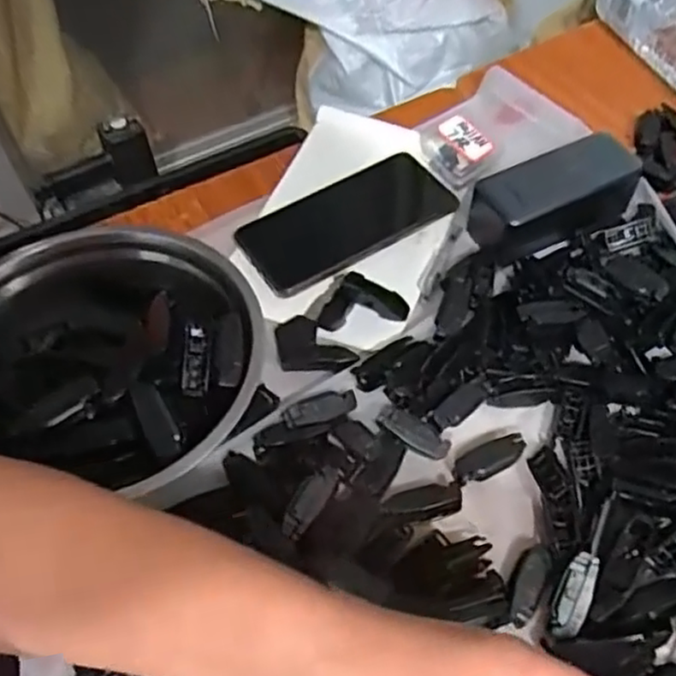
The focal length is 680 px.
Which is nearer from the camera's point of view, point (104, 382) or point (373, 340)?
point (104, 382)

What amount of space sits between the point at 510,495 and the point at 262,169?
349mm

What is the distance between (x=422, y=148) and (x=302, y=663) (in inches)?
17.55

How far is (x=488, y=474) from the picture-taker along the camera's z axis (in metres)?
0.416

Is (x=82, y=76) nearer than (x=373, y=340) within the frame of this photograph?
No

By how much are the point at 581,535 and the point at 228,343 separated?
0.244m

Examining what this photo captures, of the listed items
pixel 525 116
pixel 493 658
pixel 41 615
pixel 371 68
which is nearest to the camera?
pixel 493 658

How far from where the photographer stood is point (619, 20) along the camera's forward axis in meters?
0.642

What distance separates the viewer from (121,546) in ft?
0.869

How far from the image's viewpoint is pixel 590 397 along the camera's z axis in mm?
442

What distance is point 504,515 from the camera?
1.332 feet

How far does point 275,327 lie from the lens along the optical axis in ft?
1.643

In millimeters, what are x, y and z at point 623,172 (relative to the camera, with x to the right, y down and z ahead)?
(215, -123, 506)

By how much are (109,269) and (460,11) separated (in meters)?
0.848

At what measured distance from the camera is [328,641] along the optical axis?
220 mm

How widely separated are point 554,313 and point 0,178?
124.9 centimetres

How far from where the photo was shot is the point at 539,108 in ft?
1.962

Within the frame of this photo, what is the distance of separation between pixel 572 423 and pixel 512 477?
0.056 m

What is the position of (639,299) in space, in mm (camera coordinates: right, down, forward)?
(205, -26, 451)

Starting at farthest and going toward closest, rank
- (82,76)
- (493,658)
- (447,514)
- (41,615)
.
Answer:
(82,76), (447,514), (41,615), (493,658)

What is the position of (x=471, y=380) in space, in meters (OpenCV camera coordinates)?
(0.090, 0.029, 0.446)

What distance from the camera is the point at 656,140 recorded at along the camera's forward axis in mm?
578

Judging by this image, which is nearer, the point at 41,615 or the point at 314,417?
the point at 41,615
